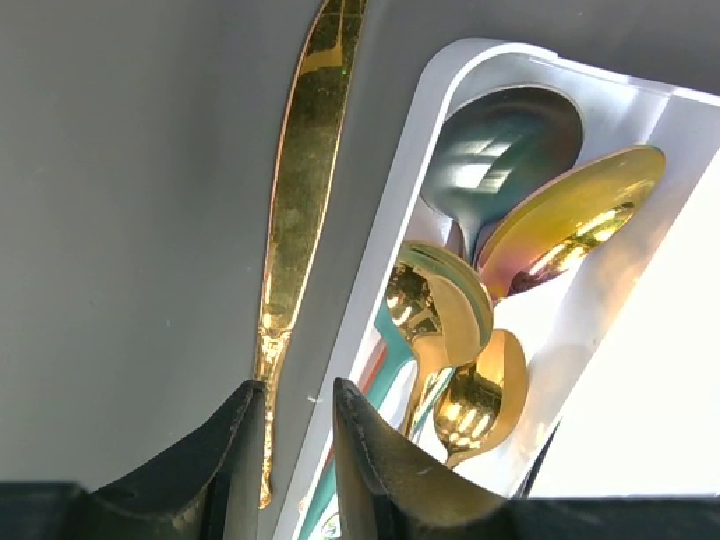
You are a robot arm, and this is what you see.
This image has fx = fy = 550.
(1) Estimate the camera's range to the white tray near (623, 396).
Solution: Maybe 23.0 centimeters.
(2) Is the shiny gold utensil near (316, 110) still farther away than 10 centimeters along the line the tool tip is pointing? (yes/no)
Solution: no
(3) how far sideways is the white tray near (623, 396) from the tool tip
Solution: 13.9 centimeters to the right, more or less.
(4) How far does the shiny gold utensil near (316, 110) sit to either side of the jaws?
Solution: 0.6 centimeters to the right to line up with the shiny gold utensil near (316, 110).
